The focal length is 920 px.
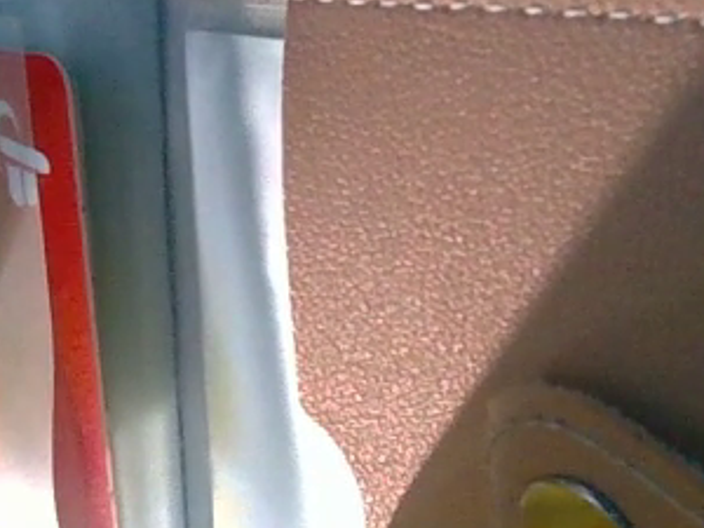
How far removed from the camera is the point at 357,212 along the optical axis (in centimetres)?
7.9

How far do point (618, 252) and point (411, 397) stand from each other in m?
0.024

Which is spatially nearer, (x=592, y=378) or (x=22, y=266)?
(x=592, y=378)

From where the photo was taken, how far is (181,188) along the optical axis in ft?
0.305

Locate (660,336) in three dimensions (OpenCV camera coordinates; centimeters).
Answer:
(2.2, 0.5, 6.6)

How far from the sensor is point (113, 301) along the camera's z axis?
95 millimetres

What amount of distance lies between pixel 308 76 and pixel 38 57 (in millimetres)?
27

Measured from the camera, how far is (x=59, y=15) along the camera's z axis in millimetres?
88

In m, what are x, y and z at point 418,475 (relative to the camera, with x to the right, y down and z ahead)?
(0.006, 0.019, 0.084)

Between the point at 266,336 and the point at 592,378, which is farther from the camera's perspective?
the point at 266,336

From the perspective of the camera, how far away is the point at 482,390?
0.076m

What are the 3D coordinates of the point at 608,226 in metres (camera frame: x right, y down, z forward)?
(0.018, -0.003, 0.066)

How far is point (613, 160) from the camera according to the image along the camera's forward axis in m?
0.064

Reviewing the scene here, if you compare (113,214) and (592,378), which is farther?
(113,214)

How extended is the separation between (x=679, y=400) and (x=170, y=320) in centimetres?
5.3

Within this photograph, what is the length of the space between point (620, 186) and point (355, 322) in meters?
0.028

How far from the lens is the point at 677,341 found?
0.065m

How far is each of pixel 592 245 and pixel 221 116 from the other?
0.125 ft

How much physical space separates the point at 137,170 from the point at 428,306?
34mm

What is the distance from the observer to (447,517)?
83mm

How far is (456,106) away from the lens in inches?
2.79
